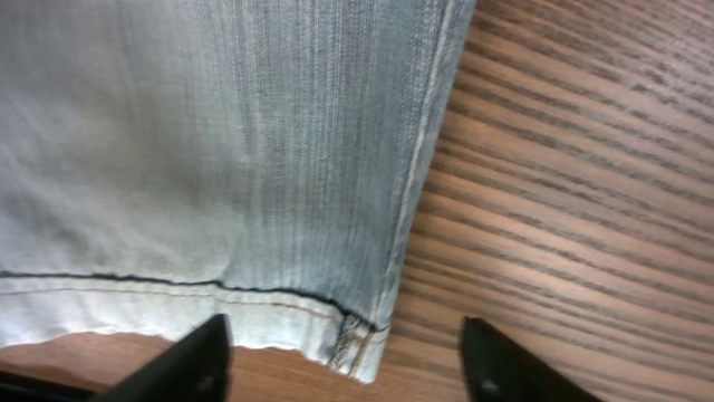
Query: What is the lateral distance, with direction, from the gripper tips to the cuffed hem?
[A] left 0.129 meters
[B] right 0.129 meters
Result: [A] left 0.129 meters
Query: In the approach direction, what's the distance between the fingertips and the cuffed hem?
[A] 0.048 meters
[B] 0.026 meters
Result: [A] 0.048 meters
